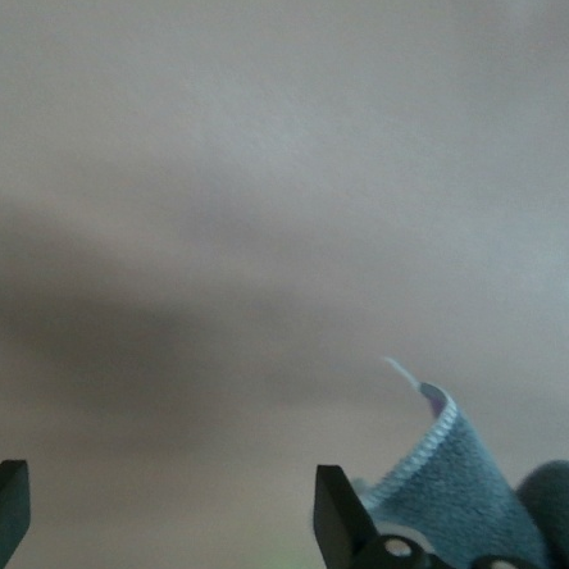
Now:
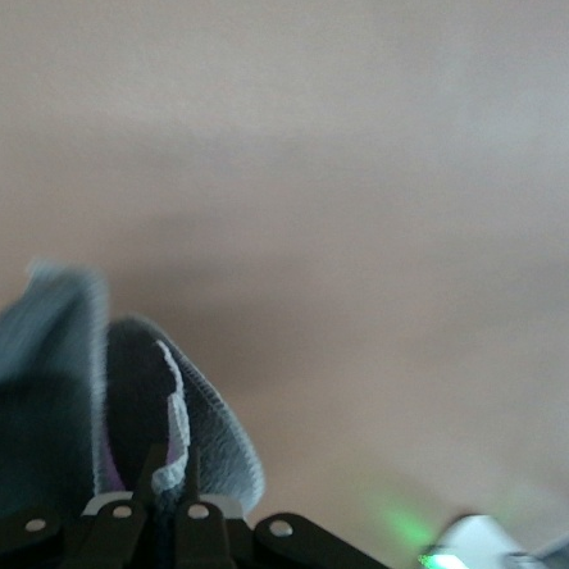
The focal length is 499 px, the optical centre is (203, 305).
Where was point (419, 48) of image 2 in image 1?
[491, 100]
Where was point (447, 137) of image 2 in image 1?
[487, 209]
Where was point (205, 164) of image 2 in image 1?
[222, 122]
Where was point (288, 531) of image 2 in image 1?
on the gripper
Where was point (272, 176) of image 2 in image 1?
[290, 168]
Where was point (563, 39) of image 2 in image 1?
out of view
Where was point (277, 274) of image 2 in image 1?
[258, 280]
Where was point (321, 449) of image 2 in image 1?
[238, 494]
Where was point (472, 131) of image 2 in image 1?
[513, 214]
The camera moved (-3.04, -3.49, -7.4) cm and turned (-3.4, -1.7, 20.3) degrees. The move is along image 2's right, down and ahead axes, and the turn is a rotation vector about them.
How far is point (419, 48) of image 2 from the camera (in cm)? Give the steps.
Same point in image 1: (491, 100)
Lens distortion: small
Corrected for the turn = (491, 100) rotated by (3.4, 1.7, -20.3) degrees = (421, -34)
Parallax in y = -34 - 48 = -82 px
Pixels from centre = -34 - 305 = -339 px
Depth = (focal length * move down - pixels from centre * move ahead) / parallax = (499 * (-3.49) - (-339) * (-7.4)) / (-82) = (-1741.51 - 2508.6) / (-82) = -4250.11 / (-82) = 51.8 cm
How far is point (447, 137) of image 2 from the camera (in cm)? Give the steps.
Same point in image 1: (487, 209)
Lens distortion: small
Corrected for the turn = (487, 209) rotated by (3.4, 1.7, -20.3) degrees = (454, 77)
Parallax in y = 77 - 137 = -60 px
Pixels from centre = 77 - 305 = -228 px
Depth = (focal length * move down - pixels from centre * move ahead) / parallax = (499 * (-3.49) - (-228) * (-7.4)) / (-60) = (-1741.51 - 1687.2) / (-60) = -3428.71 / (-60) = 57.1 cm
